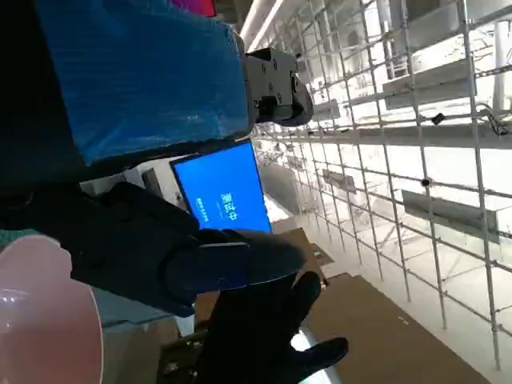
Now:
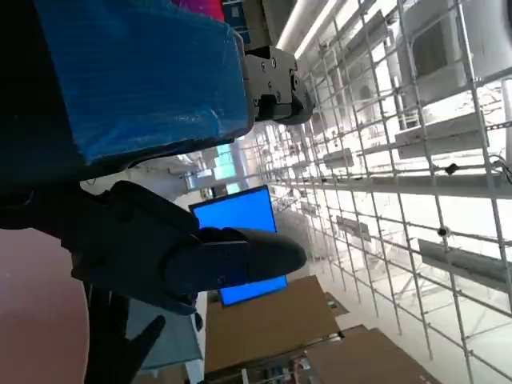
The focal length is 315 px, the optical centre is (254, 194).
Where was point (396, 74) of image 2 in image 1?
[386, 18]
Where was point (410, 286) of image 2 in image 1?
[392, 235]
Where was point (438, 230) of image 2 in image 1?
[421, 181]
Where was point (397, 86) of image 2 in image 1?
[386, 31]
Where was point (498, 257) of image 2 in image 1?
[477, 205]
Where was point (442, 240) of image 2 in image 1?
[425, 190]
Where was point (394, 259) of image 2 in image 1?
[377, 210]
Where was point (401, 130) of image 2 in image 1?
[389, 79]
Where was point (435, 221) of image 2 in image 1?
[419, 172]
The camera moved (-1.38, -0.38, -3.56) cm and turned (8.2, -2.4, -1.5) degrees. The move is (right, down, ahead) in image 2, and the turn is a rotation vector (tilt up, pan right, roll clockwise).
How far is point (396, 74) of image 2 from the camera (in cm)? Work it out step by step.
In image 1: (386, 18)
Lens distortion: small
Corrected for the turn = (386, 18) rotated by (-8.2, 2.4, 1.5) degrees = (396, 74)
Shift in x = 396 - 396 = 0 px, too small to triangulate
Depth by eye: about 342.5 cm
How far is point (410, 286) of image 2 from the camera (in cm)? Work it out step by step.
In image 1: (392, 235)
Lens distortion: small
Corrected for the turn = (392, 235) rotated by (-8.2, 2.4, 1.5) degrees = (411, 287)
Shift in x = 411 - 410 = 1 px, too small to triangulate
Depth by eye: about 392.6 cm
